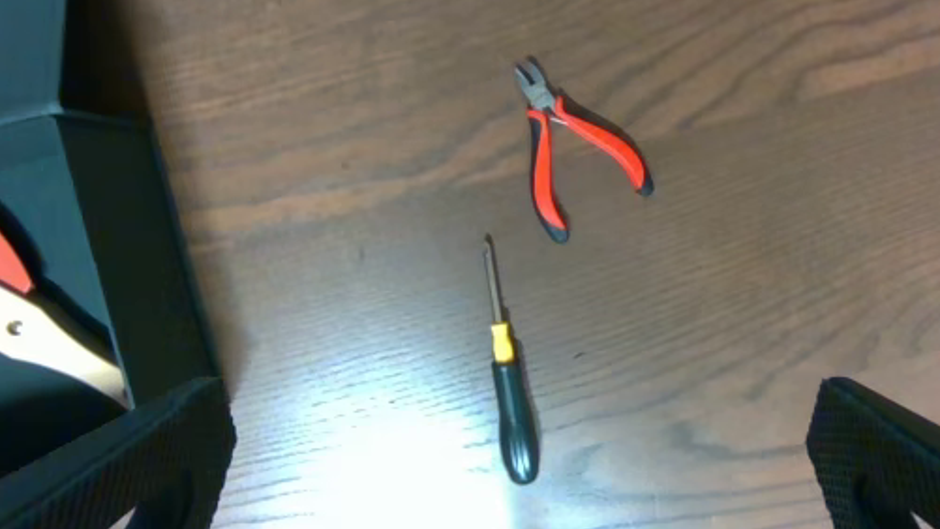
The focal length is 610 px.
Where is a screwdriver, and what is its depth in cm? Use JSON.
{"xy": [515, 411], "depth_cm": 36.9}
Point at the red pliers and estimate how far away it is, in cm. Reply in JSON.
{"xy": [548, 107], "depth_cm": 36.6}
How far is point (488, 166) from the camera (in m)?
0.38
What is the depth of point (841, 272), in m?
0.39
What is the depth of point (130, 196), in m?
0.33
